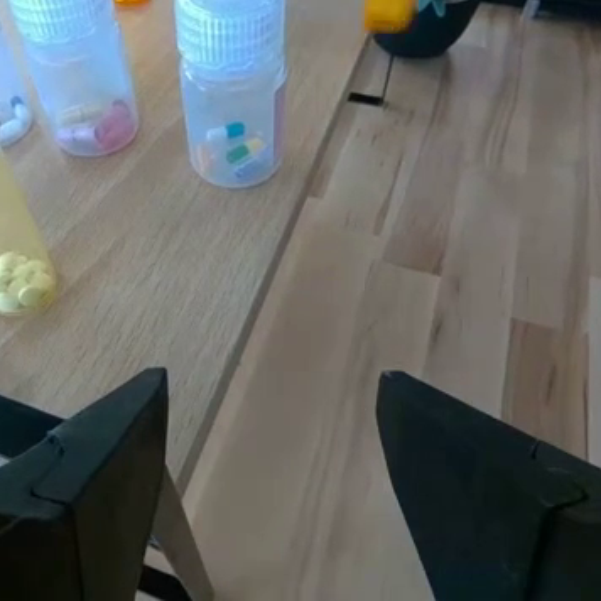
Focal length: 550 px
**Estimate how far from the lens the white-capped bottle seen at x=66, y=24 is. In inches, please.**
Around 6.5 inches.

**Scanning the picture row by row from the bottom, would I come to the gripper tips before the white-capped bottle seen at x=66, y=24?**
Yes.

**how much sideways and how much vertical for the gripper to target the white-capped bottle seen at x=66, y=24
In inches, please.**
Move the gripper 2.4 inches to the left and 3.1 inches up.

